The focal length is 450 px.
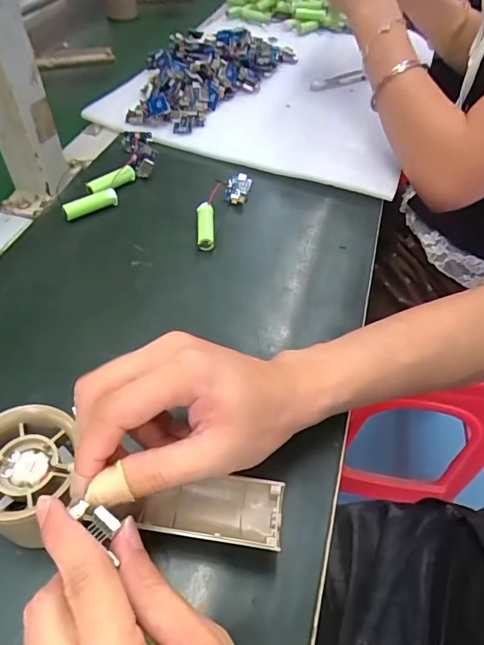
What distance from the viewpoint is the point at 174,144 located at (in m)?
0.506

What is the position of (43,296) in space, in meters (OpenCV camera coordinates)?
(-0.156, -0.020, 0.355)

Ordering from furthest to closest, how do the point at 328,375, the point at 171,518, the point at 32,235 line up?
the point at 32,235
the point at 328,375
the point at 171,518

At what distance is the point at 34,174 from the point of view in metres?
0.412

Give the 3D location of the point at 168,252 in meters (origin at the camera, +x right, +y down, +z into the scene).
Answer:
(-0.064, -0.061, 0.398)

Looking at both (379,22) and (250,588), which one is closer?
(250,588)

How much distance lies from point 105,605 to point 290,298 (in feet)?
0.851

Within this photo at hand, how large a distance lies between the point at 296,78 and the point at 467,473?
74.5cm

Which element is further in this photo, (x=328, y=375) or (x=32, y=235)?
(x=32, y=235)

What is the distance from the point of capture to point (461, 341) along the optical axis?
0.311m

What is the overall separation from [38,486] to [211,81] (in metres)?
0.496

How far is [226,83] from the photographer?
0.571 meters

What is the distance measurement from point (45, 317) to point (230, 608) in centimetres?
23.5

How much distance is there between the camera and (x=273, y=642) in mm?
223

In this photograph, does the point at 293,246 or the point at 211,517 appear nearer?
the point at 211,517

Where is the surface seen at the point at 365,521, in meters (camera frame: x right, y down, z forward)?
(0.125, 0.202, 0.458)

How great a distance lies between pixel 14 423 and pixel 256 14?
2.644ft

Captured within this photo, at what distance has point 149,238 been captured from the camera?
16.16 inches

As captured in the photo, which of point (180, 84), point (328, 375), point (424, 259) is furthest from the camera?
point (424, 259)

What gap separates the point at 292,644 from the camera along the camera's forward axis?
0.223 m

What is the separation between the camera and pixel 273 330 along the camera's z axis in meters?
0.351

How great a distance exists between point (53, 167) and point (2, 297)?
13.9cm

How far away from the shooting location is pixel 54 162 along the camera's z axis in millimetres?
416
